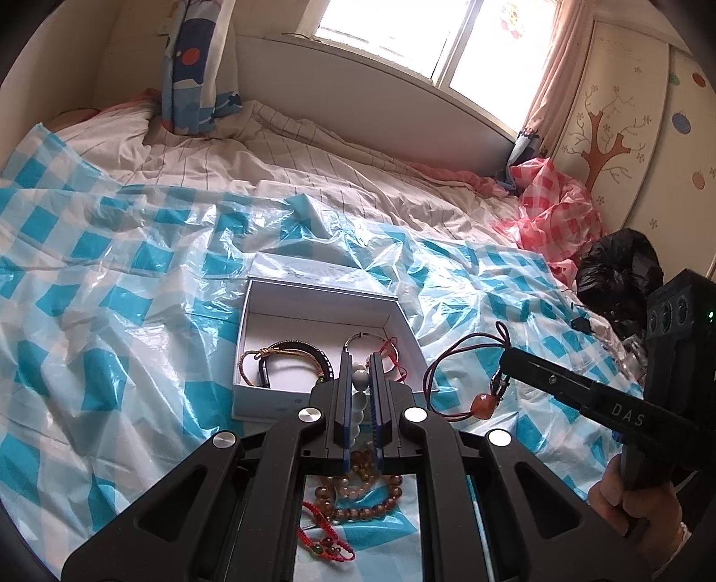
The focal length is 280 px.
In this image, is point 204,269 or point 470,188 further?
point 470,188

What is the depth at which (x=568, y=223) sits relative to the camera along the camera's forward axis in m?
0.878

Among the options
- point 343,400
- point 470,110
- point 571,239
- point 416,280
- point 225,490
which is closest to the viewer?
point 225,490

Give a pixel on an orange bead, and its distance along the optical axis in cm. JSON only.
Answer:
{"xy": [483, 403], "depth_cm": 15.6}

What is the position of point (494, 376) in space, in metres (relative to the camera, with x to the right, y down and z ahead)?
(0.092, 0.056, 0.160)

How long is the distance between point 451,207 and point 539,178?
57.3cm

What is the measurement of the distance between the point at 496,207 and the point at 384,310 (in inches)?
38.10

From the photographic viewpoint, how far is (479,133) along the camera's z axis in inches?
42.05

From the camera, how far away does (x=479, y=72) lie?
952 mm

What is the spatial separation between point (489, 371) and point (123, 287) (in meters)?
0.455

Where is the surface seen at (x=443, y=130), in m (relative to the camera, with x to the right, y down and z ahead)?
(0.383, -0.702, 1.017)

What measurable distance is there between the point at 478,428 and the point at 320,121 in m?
1.011

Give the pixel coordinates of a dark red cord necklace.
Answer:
(452, 371)

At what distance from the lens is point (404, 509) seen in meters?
0.176

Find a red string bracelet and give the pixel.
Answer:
[324, 537]

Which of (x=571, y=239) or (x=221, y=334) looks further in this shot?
(x=571, y=239)

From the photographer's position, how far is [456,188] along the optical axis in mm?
1068

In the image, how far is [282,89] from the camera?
744mm

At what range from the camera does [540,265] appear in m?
0.750

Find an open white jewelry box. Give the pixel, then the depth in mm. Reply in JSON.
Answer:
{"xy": [313, 309], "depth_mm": 318}

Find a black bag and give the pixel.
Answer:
[617,268]

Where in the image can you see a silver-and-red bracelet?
(385, 349)

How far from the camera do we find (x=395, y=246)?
1.679ft
